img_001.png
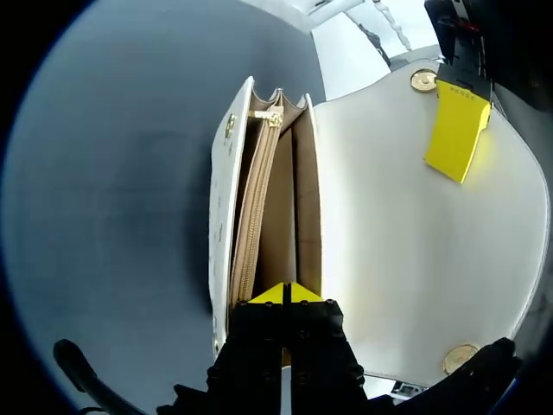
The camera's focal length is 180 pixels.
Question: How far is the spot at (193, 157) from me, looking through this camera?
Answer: Maybe 173 mm.

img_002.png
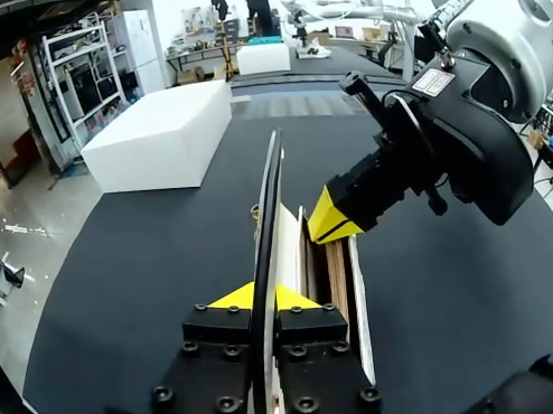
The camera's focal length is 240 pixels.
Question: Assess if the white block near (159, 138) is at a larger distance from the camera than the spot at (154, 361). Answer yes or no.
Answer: Yes

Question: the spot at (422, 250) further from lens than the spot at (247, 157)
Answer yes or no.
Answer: No

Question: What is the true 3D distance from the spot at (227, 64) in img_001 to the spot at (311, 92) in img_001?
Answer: About 191 mm apart.

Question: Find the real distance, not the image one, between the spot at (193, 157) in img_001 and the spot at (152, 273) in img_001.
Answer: Around 128 mm.

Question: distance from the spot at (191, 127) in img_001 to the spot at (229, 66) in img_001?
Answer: It's about 129 mm.

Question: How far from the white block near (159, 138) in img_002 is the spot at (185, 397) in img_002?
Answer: Around 473 mm.

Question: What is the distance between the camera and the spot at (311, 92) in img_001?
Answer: Depth: 321 mm.

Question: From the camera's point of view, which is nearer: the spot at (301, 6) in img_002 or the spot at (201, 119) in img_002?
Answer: Should be the spot at (201, 119) in img_002.

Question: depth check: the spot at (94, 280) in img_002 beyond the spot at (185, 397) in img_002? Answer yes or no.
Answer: Yes

